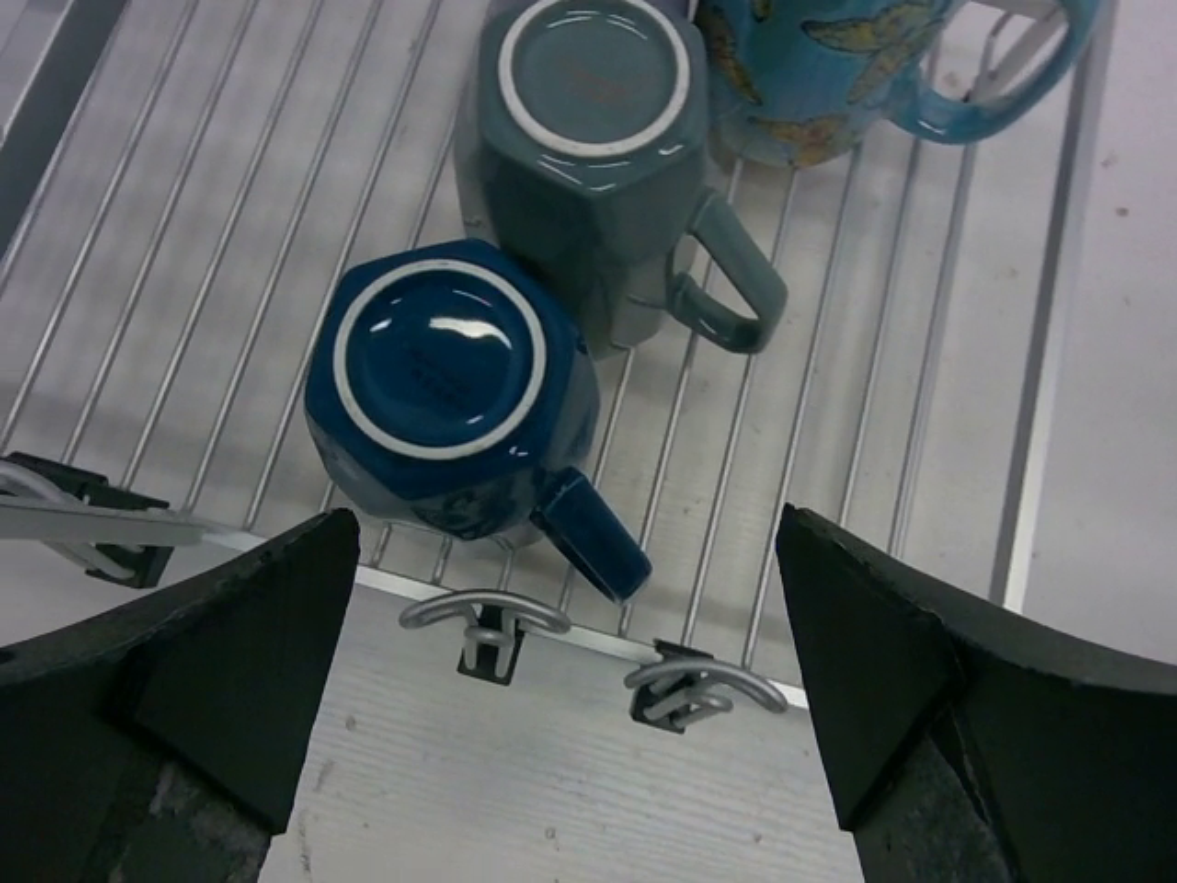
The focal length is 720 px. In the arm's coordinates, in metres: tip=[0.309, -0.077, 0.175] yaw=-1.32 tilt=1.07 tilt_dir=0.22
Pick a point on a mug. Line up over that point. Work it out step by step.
Mug: at (451, 400)
Spot straight below the gripper: (550, 592)
Gap right in the picture: about -0.024 m
Gap up in the picture: about 0.035 m
Picture right, in the arm's axes = (cos(yaw), sin(yaw)) = (cos(-1.32), sin(-1.32)) = (0.248, -0.969)
Picture up, in the arm's axes = (-sin(yaw), cos(yaw)) = (0.969, 0.248)
Move = gap right * picture right + gap up * picture up = -0.024 * (0.248, -0.969) + 0.035 * (0.969, 0.248) = (0.028, 0.032) m
Target = tip + move = (0.309, -0.077) + (0.028, 0.032) = (0.337, -0.045) m
Length of the move = sqrt(0.028^2 + 0.032^2) = 0.043 m
Already lined up (within 0.02 m)? 0.043 >= 0.02, so no
